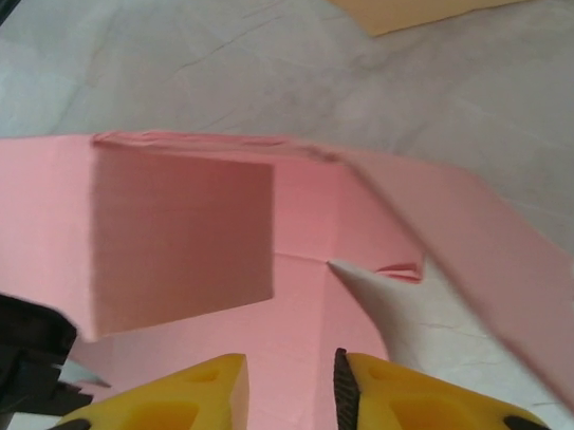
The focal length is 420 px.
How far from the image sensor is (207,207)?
0.098 m

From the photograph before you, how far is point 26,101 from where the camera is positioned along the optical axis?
0.286 meters

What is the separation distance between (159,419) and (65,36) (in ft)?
0.858

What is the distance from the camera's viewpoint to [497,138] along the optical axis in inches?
5.04

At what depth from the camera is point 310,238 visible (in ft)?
0.541

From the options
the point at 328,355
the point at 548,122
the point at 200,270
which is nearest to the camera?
the point at 200,270

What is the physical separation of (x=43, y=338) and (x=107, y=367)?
0.071m

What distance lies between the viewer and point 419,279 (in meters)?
0.144

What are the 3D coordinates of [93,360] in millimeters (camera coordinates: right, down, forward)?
(-121, 92, 259)

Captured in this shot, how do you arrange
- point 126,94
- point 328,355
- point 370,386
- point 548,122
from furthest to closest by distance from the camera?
point 126,94, point 328,355, point 548,122, point 370,386

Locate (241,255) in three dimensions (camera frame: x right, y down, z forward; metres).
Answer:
(-0.012, 0.010, 0.108)

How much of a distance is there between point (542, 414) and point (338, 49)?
0.140 metres

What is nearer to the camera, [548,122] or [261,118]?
[548,122]

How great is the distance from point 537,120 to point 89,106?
230 millimetres

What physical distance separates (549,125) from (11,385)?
8.04 inches

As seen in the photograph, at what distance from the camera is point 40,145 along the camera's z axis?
8.6cm

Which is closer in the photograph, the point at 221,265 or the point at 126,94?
the point at 221,265

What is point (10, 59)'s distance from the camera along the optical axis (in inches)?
11.61

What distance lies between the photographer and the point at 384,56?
0.146 m

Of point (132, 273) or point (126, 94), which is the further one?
point (126, 94)

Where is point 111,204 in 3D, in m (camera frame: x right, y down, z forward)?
(-0.034, -0.002, 0.079)

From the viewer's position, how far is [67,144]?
0.261 feet
